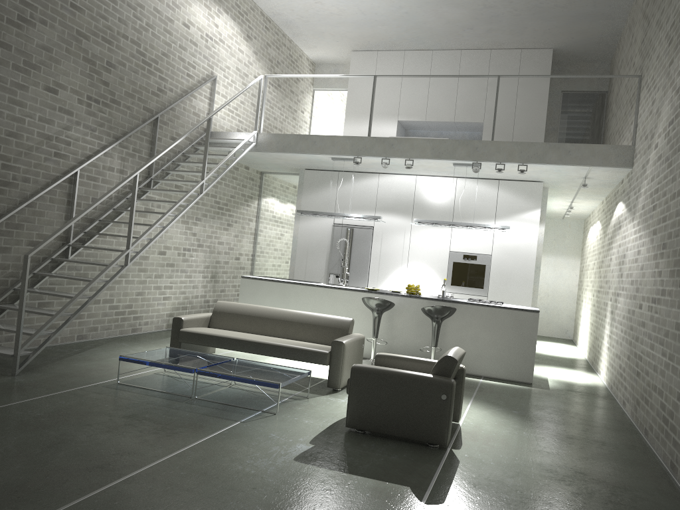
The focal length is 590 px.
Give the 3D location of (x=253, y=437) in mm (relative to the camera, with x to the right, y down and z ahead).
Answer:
(-639, 1350, 4344)

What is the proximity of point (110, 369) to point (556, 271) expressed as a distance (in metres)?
11.8

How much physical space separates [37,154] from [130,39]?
224 cm

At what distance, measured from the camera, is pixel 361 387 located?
472cm

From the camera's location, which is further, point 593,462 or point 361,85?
point 361,85

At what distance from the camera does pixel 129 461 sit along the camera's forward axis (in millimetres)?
3640

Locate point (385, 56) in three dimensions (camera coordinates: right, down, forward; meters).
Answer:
(0.98, -4.29, 12.75)

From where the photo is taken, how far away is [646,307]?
6.07 m

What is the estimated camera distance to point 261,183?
11.9 metres

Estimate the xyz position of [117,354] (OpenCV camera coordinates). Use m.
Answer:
(-2.62, 1.17, 6.96)

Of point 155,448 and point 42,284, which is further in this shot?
point 42,284

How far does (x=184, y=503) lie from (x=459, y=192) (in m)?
7.84

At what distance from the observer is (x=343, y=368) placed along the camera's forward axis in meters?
6.16

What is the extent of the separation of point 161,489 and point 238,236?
8.17m

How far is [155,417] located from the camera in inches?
181

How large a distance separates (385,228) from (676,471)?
6590mm

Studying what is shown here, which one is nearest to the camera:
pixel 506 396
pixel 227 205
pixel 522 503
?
pixel 522 503

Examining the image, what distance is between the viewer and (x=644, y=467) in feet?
15.1

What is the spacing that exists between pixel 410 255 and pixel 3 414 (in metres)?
7.10

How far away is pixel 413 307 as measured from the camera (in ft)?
27.2

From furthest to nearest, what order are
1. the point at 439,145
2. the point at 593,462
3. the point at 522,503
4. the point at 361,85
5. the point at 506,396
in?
the point at 361,85, the point at 439,145, the point at 506,396, the point at 593,462, the point at 522,503

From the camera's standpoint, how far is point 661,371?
5.15 m

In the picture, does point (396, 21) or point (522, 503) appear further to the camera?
point (396, 21)
